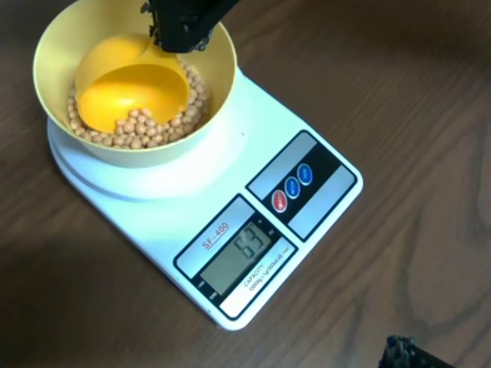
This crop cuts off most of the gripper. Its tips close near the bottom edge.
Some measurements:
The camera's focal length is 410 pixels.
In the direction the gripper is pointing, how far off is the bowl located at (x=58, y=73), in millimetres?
206 mm.

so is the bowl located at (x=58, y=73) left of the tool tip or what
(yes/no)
Yes.

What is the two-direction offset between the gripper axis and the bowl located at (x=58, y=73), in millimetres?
Left 85 mm, then up 44 mm.

